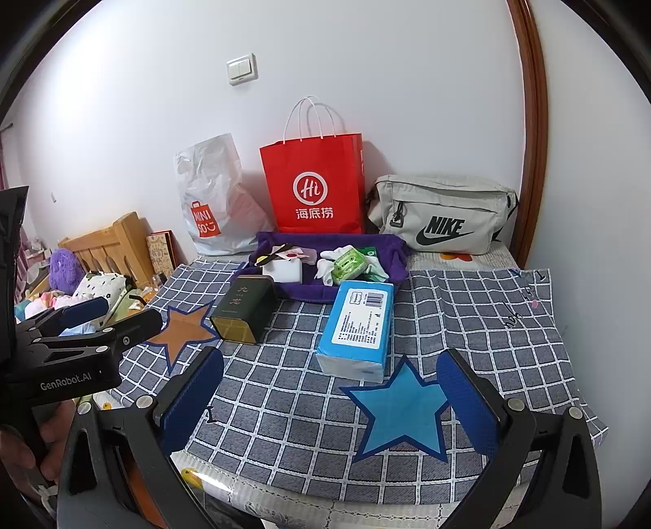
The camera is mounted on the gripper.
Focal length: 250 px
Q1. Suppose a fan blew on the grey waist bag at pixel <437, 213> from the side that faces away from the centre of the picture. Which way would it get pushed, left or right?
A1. Left.

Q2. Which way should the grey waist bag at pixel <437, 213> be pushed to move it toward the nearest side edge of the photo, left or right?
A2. Right.

